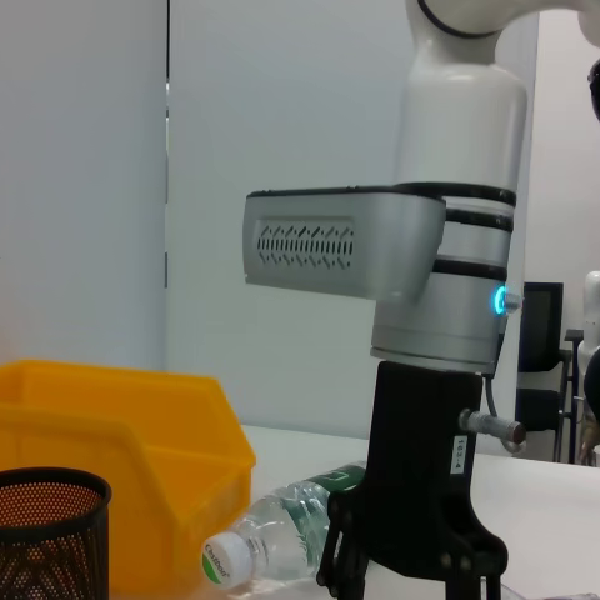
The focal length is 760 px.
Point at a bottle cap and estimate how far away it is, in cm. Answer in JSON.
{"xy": [226, 561], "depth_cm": 46.8}
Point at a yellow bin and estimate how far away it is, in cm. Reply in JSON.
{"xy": [160, 434], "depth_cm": 60.2}
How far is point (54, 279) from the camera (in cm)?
70.8
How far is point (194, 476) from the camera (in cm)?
58.6
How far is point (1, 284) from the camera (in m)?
0.634
